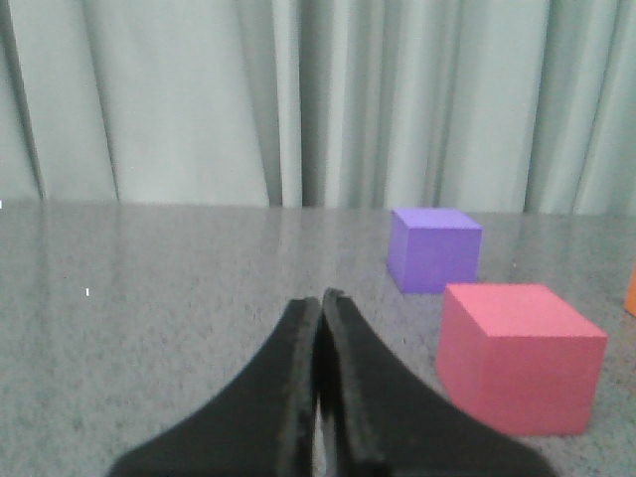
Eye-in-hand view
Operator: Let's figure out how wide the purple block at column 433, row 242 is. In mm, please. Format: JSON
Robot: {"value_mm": 79}
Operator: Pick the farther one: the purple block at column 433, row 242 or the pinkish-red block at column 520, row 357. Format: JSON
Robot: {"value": "purple block"}
